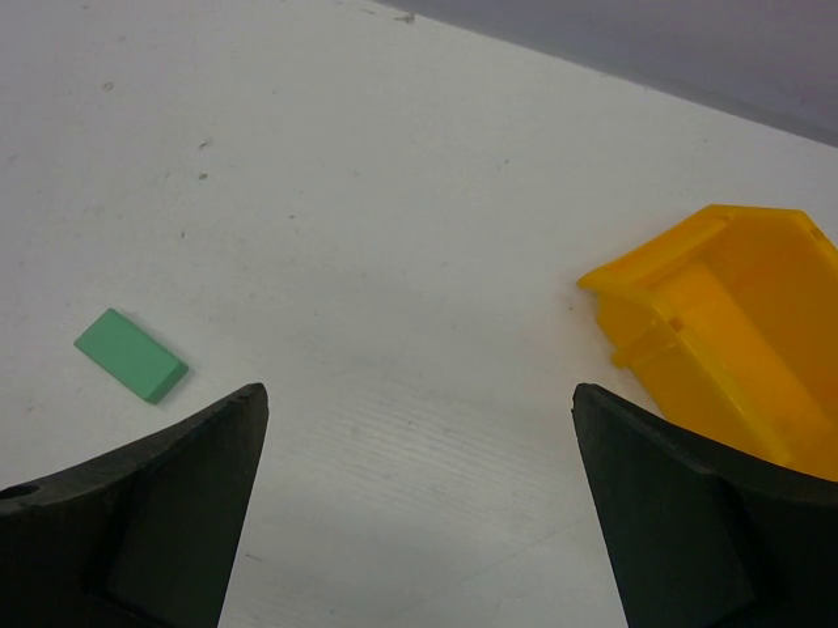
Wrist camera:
If the robot was trying to centre the green block near <114, 343>, did its aim overshoot to the left? Answer: No
Turned upside down by a half turn, would the image show the yellow bin near <720, 310> in its left half? Answer: Yes
